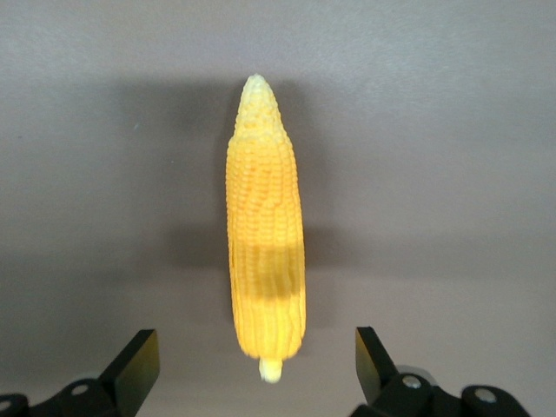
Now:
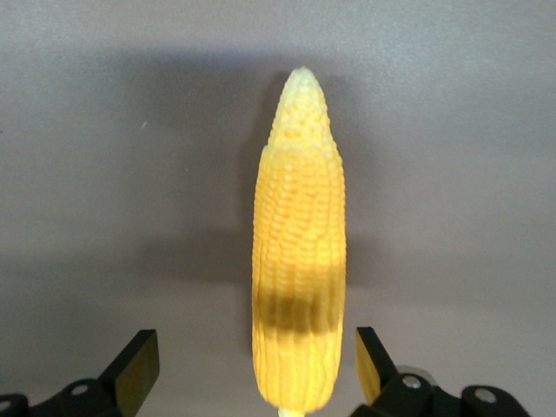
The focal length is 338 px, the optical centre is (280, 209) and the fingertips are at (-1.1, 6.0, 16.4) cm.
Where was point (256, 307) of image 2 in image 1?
[232, 270]
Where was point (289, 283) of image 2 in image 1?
[255, 244]
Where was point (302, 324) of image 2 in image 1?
[268, 280]
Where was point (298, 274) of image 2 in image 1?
[261, 237]
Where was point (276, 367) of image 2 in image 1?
[251, 319]
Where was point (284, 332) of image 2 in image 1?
[254, 287]
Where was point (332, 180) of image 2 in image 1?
[283, 159]
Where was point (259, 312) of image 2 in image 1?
[234, 273]
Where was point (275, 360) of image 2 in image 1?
[250, 313]
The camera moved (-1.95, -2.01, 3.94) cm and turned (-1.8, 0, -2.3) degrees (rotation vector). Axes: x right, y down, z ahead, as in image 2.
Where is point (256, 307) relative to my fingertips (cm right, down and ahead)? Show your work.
In image 1: (232, 270)
Lens distortion: small
Without the rotation = (232, 270) rotated by (1.8, 0, 2.3) degrees = (230, 257)
Shift in y = 257 - 307 = -50 px
Pixels from centre = 257 - 209 = 48 px
Depth = (focal length × move down - pixels from centre × move ahead) / shift = (338 × (-2.01) - 48 × 3.94) / (-50) = (-679.38 - 189.12) / (-50) = -868.5 / (-50) = 17.4 cm
Right of the camera = (x - centre x) × depth / focal length = (256 - 280) × 17.4 / 338 = -1.2 cm
Down from the camera = (y - centre y) × depth / focal length = (307 - 209) × 17.4 / 338 = 5.0 cm
From the fingertips = (right, down, depth) - fingertips = (-1.2, 5.0, 17.4) - (-1.1, 6.0, 16.4) = (-0.1, -1.0, 1.0) cm
Between the fingers? maybe
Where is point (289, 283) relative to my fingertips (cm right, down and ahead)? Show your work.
In image 1: (255, 244)
Lens distortion: small
Without the rotation = (255, 244) rotated by (1.8, 0, 2.3) degrees = (254, 232)
Shift in y = 232 - 283 = -51 px
Pixels from centre = 232 - 209 = 23 px
Depth = (focal length × move down - pixels from centre × move ahead) / shift = (338 × (-2.01) - 23 × 3.94) / (-51) = (-679.38 - 90.62) / (-51) = -770 / (-51) = 15.1 cm
Right of the camera = (x - centre x) × depth / focal length = (289 - 280) × 15.1 / 338 = 0.4 cm
Down from the camera = (y - centre y) × depth / focal length = (283 - 209) × 15.1 / 338 = 3.3 cm
From the fingertips = (right, down, depth) - fingertips = (0.4, 3.3, 15.1) - (-1.1, 6.0, 16.4) = (1.5, -2.7, -1.3) cm
Between the fingers? no
